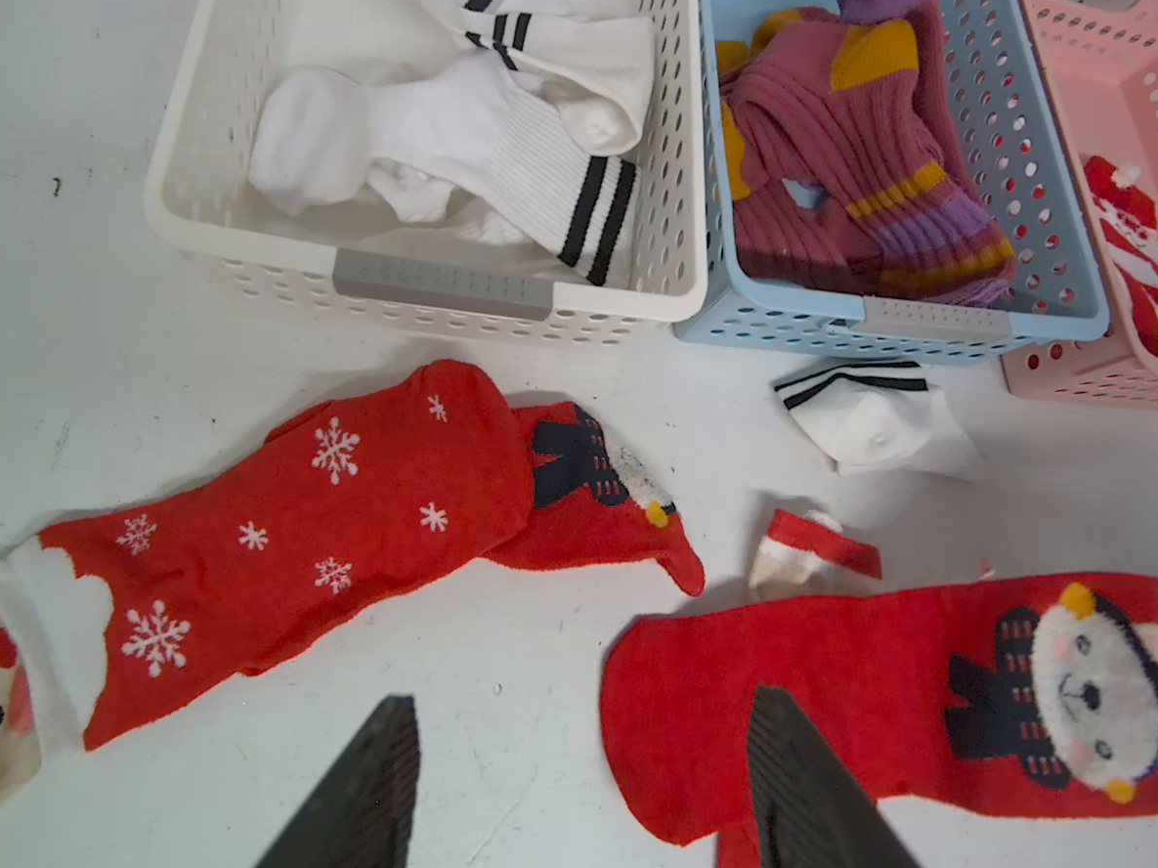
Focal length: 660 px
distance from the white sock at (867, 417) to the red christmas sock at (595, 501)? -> 0.152 m.
